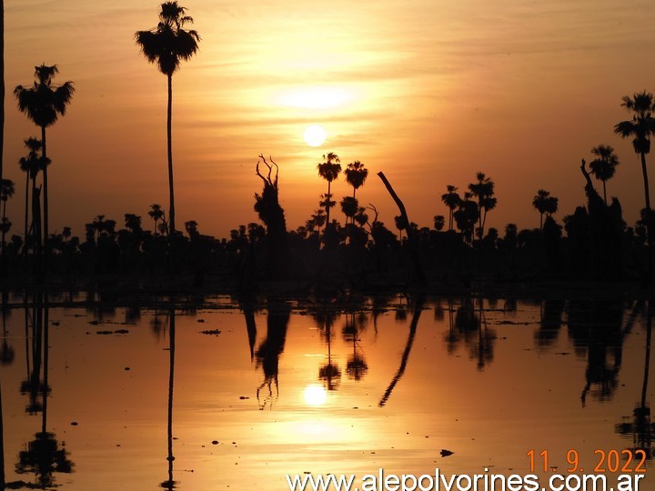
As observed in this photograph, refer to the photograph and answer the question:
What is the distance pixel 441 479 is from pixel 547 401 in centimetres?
524

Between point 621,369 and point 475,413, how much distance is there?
5.44 metres

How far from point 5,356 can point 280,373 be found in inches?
234

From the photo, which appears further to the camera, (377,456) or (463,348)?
(463,348)

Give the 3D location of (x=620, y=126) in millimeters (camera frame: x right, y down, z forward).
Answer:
(20420, -8261, 71504)

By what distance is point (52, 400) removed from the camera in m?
14.4

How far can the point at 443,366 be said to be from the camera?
18.6 m

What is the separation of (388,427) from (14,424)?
4499 mm

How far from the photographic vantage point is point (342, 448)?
10.8 metres

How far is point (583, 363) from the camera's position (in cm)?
1876

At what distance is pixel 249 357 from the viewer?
65.8ft

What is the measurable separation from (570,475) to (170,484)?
366cm

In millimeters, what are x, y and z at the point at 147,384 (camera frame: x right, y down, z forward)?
(-2836, 2190, 16138)

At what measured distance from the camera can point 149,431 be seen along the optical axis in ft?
39.0

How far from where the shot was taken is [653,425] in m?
12.0

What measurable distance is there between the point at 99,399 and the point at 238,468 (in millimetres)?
5185

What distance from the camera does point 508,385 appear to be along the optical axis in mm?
15999

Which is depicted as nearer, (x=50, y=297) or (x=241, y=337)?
(x=241, y=337)

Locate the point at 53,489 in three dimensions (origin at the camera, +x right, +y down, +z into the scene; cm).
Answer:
(-240, 213, 892)

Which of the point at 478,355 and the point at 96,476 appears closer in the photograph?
the point at 96,476

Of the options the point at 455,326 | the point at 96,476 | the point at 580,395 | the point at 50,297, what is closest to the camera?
the point at 96,476

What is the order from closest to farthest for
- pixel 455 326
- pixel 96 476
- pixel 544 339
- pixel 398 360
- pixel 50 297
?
pixel 96 476 < pixel 398 360 < pixel 544 339 < pixel 455 326 < pixel 50 297

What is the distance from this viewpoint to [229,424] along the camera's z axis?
12436 millimetres
